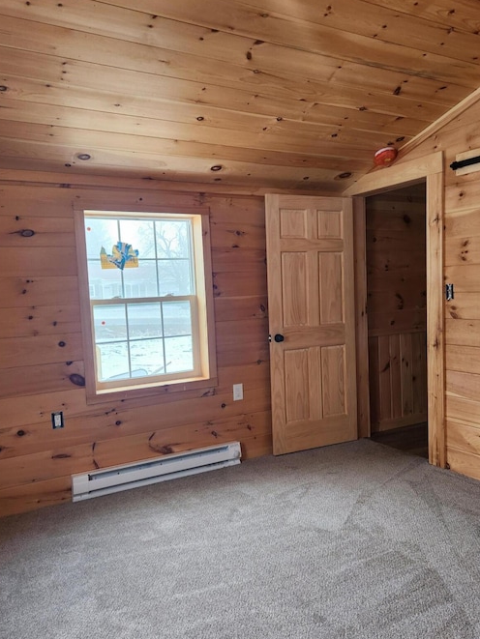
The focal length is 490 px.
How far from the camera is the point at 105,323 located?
3.42 metres

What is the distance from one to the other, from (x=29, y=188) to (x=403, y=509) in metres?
2.94

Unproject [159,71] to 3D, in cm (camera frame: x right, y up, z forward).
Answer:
(-40, 123, 244)

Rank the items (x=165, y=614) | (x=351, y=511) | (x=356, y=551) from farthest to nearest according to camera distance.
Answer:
(x=351, y=511) > (x=356, y=551) > (x=165, y=614)

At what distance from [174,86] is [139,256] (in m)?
1.27

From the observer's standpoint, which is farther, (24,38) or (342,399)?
(342,399)

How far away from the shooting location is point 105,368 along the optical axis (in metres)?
3.44

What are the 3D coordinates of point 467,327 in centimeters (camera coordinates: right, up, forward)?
(149, -5, 311)

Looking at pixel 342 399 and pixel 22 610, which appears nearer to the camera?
pixel 22 610

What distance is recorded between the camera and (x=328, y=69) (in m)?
2.63

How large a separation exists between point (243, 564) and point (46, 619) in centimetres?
86

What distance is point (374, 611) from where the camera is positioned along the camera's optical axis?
1.90 metres

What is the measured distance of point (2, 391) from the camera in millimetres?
3014

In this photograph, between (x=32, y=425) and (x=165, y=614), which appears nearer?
(x=165, y=614)

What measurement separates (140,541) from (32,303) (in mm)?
1564

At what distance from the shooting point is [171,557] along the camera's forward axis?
242 centimetres

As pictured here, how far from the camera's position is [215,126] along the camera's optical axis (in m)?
2.98

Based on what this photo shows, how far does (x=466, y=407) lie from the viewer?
3158 millimetres

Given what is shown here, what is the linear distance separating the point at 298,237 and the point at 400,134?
1023 mm

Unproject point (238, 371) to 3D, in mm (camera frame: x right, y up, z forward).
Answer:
(-8, -406, 3783)

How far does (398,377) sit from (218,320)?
1.97m

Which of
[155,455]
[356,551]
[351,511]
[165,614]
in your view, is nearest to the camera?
[165,614]

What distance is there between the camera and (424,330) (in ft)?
15.2
